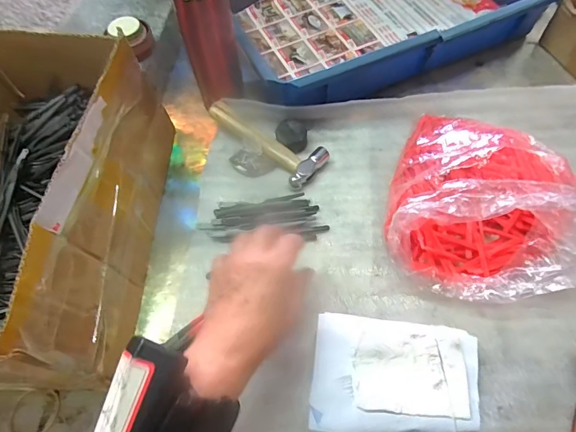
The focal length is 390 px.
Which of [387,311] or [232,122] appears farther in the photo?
[232,122]

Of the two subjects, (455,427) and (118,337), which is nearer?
(455,427)

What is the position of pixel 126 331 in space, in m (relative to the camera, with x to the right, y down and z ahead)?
(-0.150, 0.108, 0.366)

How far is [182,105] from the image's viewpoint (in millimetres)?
543

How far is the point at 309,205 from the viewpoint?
44.3 centimetres

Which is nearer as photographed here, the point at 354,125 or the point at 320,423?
the point at 320,423

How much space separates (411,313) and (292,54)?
15.63 inches

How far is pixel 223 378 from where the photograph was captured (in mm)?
257

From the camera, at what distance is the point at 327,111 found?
50.3cm

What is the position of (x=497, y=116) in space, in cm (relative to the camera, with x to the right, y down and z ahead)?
(26.4, -12.6, 49.9)

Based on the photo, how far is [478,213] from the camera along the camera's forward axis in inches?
13.07

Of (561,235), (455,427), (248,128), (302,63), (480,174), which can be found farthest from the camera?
(302,63)

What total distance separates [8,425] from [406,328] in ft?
1.187

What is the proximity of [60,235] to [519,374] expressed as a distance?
407 millimetres

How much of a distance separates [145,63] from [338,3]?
323 mm

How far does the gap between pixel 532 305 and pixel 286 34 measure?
0.485 metres

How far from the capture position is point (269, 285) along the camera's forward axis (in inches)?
11.39

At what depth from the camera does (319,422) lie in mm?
306

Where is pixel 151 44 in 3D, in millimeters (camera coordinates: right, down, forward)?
(-180, -226, 520)

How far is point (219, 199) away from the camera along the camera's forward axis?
45.5cm

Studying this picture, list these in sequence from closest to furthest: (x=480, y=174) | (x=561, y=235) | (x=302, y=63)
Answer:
(x=561, y=235)
(x=480, y=174)
(x=302, y=63)

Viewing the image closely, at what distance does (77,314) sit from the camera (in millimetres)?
303

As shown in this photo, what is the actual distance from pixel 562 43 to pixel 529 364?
0.441 metres
